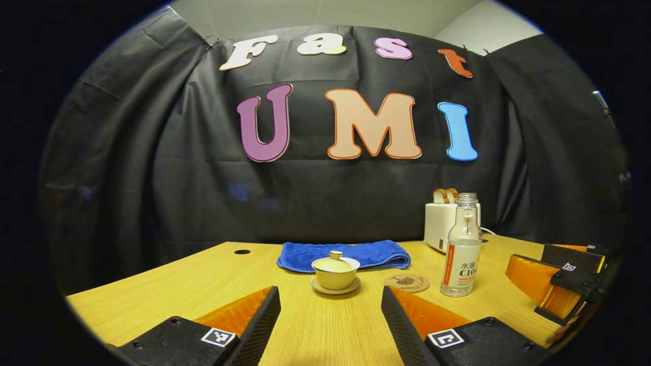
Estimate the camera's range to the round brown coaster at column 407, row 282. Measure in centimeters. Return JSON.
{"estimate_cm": 30.9}
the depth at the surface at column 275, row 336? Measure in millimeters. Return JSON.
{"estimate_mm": 164}
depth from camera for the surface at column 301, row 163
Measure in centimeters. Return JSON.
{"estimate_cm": 67.0}
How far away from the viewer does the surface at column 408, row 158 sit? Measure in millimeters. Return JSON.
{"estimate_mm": 652}
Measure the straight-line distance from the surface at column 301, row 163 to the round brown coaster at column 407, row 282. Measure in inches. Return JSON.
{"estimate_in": 20.2}
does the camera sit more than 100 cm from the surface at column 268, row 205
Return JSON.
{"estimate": false}
